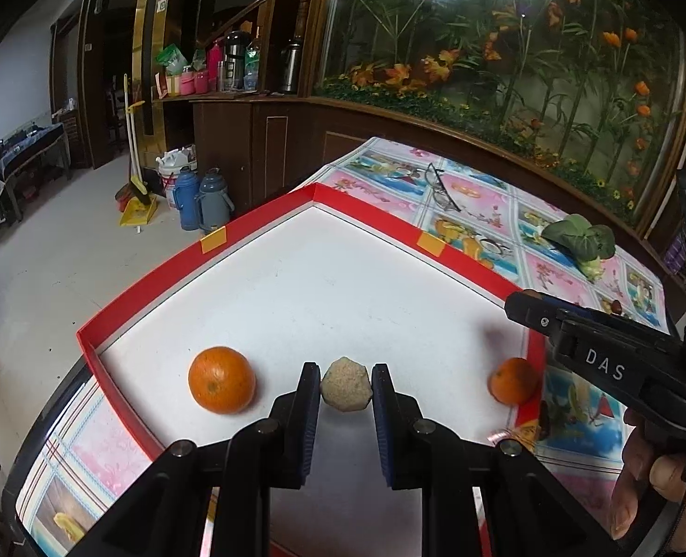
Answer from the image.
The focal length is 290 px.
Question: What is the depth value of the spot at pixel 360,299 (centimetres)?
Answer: 20.9

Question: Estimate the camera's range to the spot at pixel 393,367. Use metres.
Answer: 0.171

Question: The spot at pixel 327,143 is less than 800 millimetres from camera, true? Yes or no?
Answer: No

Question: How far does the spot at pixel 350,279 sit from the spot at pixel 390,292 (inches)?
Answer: 1.3

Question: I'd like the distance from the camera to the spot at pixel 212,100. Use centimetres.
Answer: 108.3

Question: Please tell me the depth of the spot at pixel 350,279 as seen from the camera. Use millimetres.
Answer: 222

